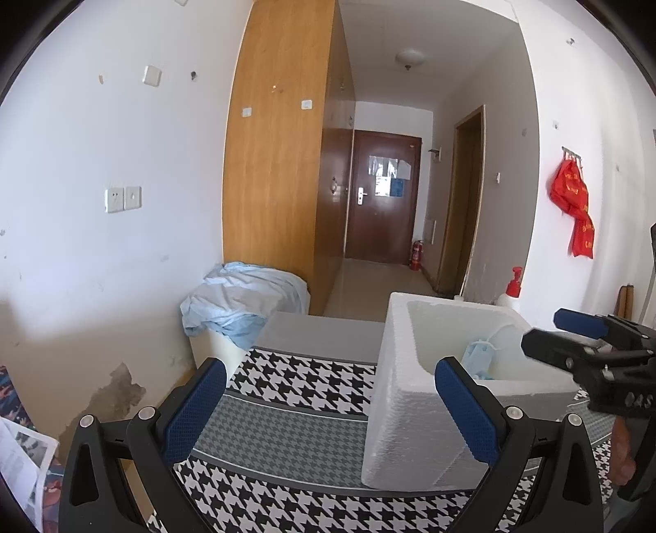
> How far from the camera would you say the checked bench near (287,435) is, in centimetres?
27.2
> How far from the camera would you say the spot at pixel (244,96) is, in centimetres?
113.5
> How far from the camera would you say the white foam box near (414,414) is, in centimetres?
15.1
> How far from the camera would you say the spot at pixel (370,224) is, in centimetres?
376.6
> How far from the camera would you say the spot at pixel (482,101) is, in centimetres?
148.1
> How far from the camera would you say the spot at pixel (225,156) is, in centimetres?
128.0
